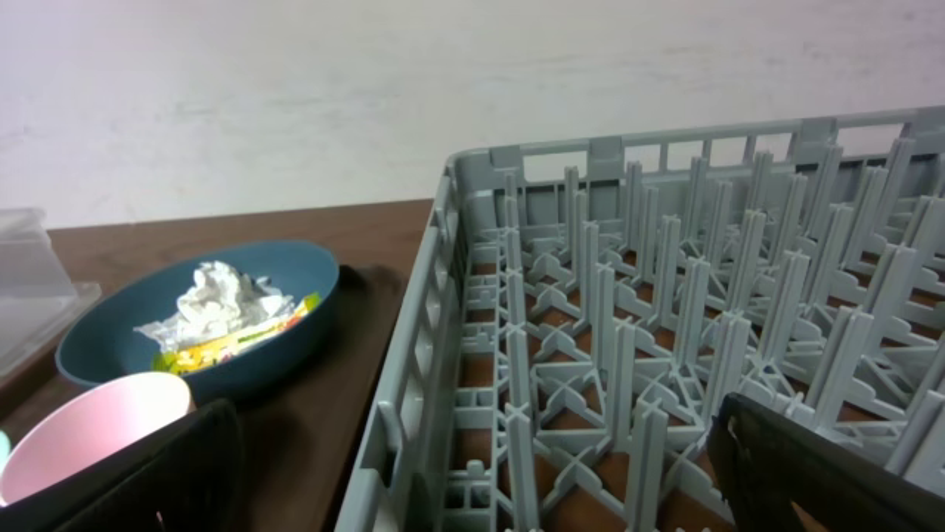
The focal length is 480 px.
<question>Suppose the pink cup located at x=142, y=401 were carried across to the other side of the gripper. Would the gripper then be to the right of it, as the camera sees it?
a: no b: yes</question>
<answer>a</answer>
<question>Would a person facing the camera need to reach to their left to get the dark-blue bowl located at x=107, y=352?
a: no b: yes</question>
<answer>a</answer>
